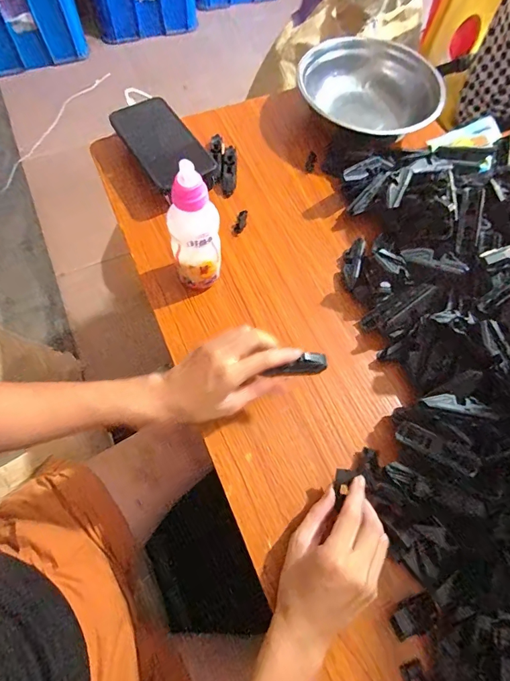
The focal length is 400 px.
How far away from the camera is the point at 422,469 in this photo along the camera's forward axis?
37.4 cm

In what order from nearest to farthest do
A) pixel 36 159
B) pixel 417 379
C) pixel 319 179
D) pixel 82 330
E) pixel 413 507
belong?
1. pixel 413 507
2. pixel 417 379
3. pixel 319 179
4. pixel 82 330
5. pixel 36 159

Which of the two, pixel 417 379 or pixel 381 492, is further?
pixel 417 379

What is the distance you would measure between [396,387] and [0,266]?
1336mm

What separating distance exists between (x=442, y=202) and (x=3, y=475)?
2.431ft

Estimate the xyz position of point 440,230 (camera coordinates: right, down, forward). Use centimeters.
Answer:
(21.0, -12.4, 45.0)

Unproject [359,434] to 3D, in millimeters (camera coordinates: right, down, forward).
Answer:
(108, 98, 412)

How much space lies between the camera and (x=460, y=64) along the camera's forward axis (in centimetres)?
94.6

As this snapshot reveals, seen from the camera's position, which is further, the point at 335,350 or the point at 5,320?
the point at 5,320

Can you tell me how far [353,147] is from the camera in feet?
1.905

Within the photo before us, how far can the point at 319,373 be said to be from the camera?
1.443ft

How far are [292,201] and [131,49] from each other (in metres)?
1.789

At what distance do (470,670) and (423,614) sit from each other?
46mm

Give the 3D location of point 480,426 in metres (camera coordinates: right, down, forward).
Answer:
(0.211, 0.080, 0.371)

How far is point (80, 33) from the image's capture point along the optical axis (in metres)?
1.731

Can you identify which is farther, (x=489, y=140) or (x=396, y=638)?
(x=489, y=140)

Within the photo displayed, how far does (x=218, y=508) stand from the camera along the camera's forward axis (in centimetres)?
60.8

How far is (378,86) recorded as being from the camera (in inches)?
24.02

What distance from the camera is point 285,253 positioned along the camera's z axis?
19.88 inches

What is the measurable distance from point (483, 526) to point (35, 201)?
161.0 cm

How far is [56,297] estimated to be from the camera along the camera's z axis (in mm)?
1153

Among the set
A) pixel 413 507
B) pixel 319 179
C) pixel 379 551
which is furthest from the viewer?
pixel 319 179

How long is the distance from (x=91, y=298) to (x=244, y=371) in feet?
3.064
